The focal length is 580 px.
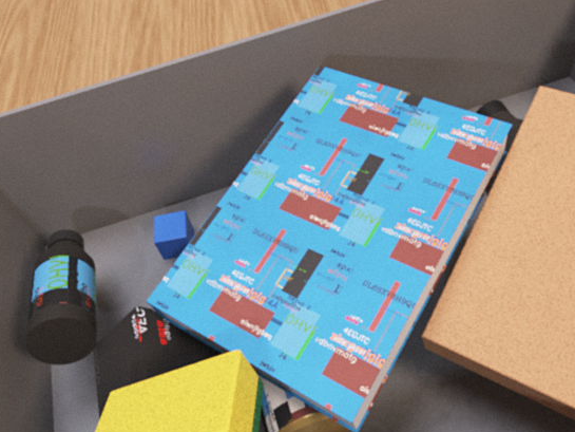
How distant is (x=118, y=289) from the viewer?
1.829 ft

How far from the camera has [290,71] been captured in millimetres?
520

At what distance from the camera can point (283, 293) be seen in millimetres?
379

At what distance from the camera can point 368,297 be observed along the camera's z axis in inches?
14.41

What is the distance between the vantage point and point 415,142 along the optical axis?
421mm

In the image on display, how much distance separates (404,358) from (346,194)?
159 mm

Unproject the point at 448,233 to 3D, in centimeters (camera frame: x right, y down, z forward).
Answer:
(10.5, 1.2, 37.8)

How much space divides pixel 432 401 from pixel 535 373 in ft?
0.375

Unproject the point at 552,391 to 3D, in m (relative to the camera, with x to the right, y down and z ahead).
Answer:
(0.161, 0.107, 0.353)

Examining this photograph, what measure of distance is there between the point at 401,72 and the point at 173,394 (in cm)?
37.7

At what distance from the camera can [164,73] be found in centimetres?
48.4

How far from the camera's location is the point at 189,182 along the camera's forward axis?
591 mm

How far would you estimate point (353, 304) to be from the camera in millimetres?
365

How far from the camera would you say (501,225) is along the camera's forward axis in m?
0.403

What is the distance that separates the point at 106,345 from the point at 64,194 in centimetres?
19.1

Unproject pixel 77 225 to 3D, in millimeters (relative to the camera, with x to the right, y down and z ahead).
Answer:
(-214, 10, 592)
